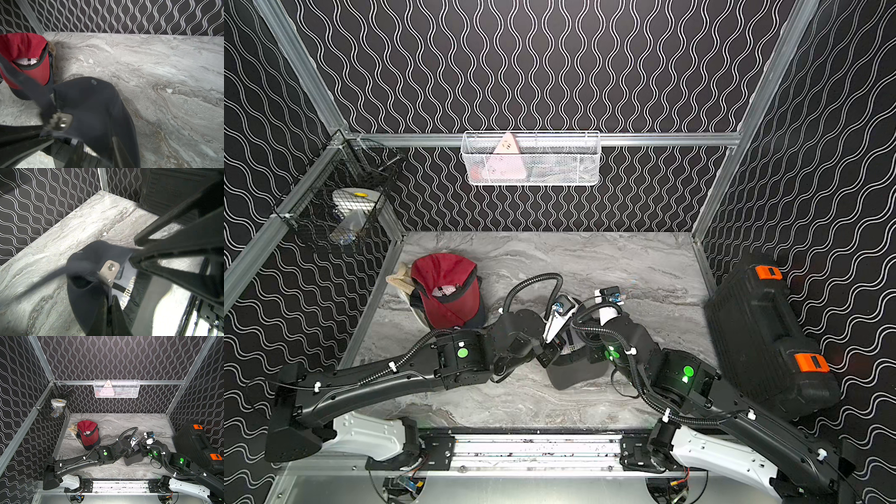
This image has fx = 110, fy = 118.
Query: Which is nearer to us in this shot, the point at (x=152, y=40) or the point at (x=149, y=76)?
Result: Of the point at (x=152, y=40) and the point at (x=149, y=76), the lower depth value goes to the point at (x=149, y=76).
Query: Need to know if the point at (x=160, y=103) is further from the camera than the point at (x=9, y=5).
Result: no
Query: How far is the point at (x=223, y=52) beyond the point at (x=79, y=157) as seen from the camera? A rough figure will do.
Result: The distance from the camera to the point at (x=223, y=52) minus the distance to the point at (x=79, y=157) comes out to 43 centimetres.
